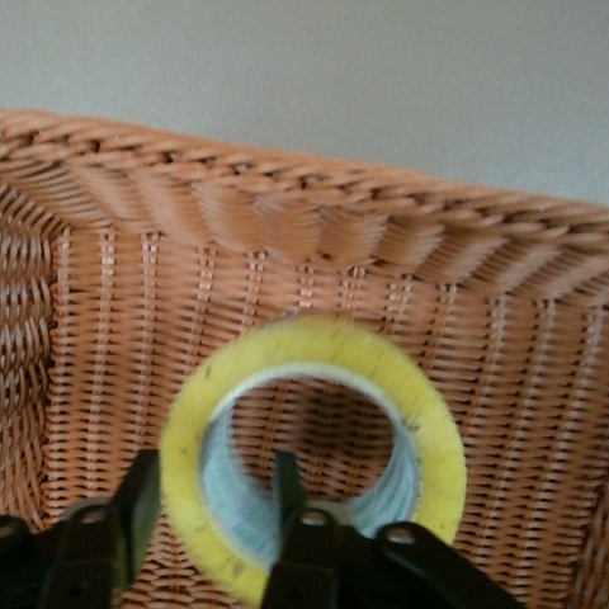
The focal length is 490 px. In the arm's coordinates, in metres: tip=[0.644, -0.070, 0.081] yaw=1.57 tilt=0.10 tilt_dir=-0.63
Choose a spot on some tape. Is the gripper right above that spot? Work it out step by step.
Tape: at (221, 513)
Going straight down, the gripper lands at: (223, 461)
Offset right in the image ≈ 0.000 m
Offset up in the image ≈ -0.015 m
Image right, in the arm's axes = (cos(yaw), sin(yaw)) = (cos(1.57), sin(1.57)) = (0.001, 1.000)
Image up, in the arm's axes = (-sin(yaw), cos(yaw)) = (-1.000, 0.001)
Move = offset right · image right + offset up · image up = 0.000 · (0.001, 1.000) + (-0.015) · (-1.000, 0.001) = (0.015, 0.000) m
Goal = tip + move = (0.644, -0.070) + (0.015, 0.000) = (0.659, -0.070) m
Distance to move = √(0.015² + 0.000²) = 0.015 m
Lined up (within 0.02 m)? 0.015 < 0.02, so yes
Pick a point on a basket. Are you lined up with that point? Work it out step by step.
Basket: at (78, 259)
Going straight down, the gripper lands at: (223, 461)
Offset right in the image ≈ -0.071 m
Offset up in the image ≈ 0.075 m
Image right, in the arm's axes = (cos(yaw), sin(yaw)) = (cos(1.57), sin(1.57)) = (0.001, 1.000)
Image up, in the arm's axes = (-sin(yaw), cos(yaw)) = (-1.000, 0.001)
Move = offset right · image right + offset up · image up = -0.071 · (0.001, 1.000) + 0.075 · (-1.000, 0.001) = (-0.075, -0.071) m
Goal = tip + move = (0.644, -0.070) + (-0.075, -0.071) = (0.569, -0.141) m
Distance to move = √((-0.075)² + (-0.071)²) = 0.103 m
Lined up (within 0.02 m)? 0.103 ≥ 0.02, so no
